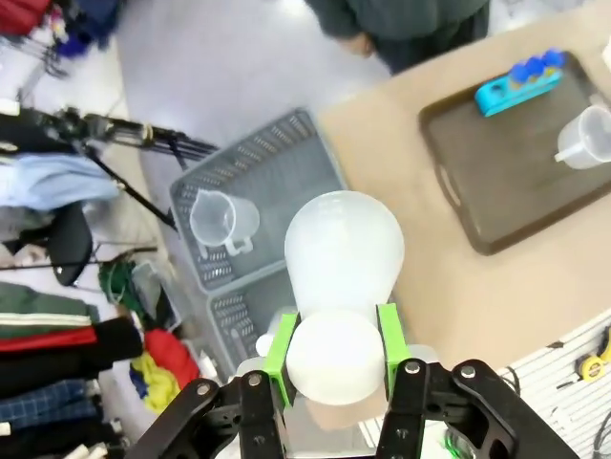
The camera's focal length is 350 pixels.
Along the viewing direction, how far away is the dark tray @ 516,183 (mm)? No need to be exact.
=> 551
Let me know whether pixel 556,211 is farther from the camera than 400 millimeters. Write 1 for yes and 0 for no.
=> 1
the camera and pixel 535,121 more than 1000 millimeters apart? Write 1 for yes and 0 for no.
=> 0
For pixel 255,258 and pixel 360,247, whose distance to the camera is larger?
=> pixel 255,258
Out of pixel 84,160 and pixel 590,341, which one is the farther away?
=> pixel 84,160
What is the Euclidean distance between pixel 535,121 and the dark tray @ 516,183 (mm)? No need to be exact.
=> 130
